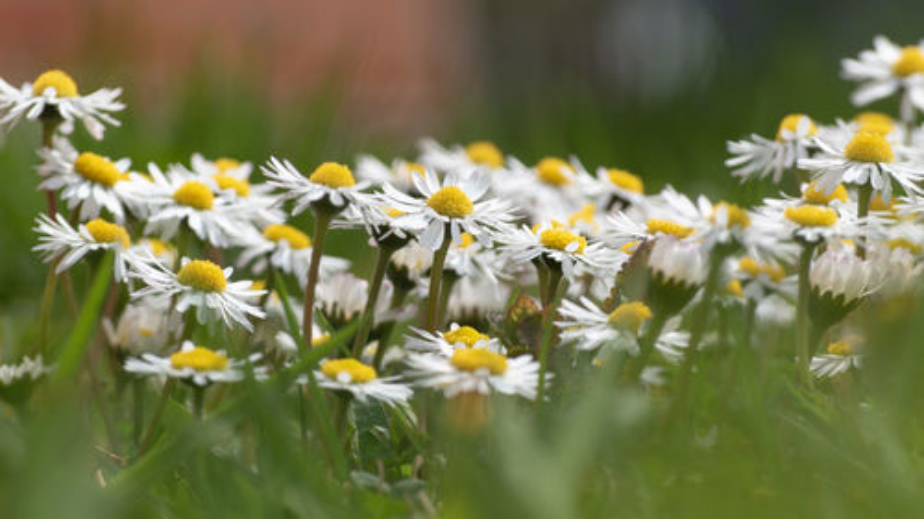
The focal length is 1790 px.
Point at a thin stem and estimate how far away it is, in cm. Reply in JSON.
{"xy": [804, 314], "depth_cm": 29.7}
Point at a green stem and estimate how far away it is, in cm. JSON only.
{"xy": [313, 272], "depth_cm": 31.3}
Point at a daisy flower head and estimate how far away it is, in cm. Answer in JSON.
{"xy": [193, 364], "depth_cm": 27.9}
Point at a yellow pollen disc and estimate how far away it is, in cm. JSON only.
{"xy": [479, 361], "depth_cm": 27.1}
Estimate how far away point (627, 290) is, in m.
0.29
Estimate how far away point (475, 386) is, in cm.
26.8
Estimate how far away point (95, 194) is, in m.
0.33
